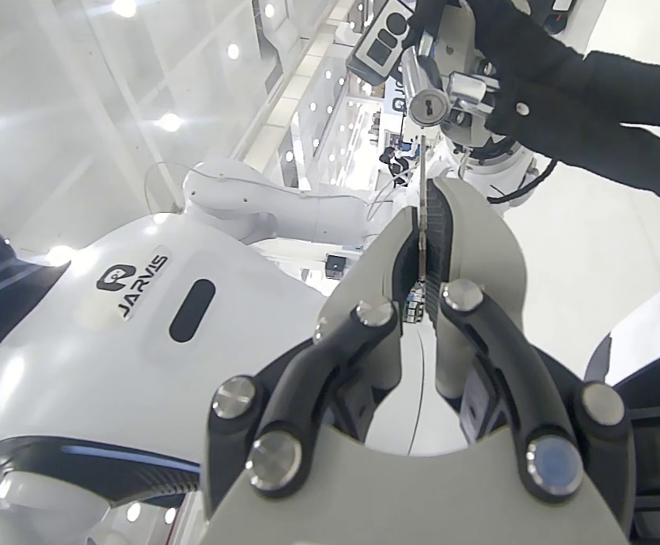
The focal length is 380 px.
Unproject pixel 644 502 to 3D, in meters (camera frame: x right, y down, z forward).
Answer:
(0.568, 0.431, 0.642)

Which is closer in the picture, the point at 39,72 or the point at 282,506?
the point at 282,506

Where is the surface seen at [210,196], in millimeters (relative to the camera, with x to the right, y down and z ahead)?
(-172, -112, 587)

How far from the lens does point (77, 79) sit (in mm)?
3290

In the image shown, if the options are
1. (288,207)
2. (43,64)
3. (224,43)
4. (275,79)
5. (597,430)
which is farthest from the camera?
(275,79)

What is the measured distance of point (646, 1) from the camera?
1.213 ft

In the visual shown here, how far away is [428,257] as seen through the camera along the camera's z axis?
11.0 cm

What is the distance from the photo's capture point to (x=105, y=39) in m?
3.388

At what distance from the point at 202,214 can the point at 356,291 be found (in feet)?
1.768

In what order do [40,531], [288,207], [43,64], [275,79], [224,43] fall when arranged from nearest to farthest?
[40,531], [288,207], [43,64], [224,43], [275,79]

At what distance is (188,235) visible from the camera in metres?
0.484

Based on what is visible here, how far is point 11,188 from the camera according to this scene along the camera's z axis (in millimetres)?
3235

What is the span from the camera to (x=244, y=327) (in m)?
0.455

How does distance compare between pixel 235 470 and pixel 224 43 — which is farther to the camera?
pixel 224 43

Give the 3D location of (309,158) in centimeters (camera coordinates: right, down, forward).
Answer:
(-27.0, -167.0, 553.5)

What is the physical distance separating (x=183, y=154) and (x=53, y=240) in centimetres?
156.1

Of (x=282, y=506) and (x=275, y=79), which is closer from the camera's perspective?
(x=282, y=506)

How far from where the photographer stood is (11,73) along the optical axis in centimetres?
288.6

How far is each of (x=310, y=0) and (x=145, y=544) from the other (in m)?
7.392

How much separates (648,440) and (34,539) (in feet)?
2.891

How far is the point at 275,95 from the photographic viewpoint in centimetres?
531.4

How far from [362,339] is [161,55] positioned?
474.5 cm

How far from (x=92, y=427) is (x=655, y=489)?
85.8 cm
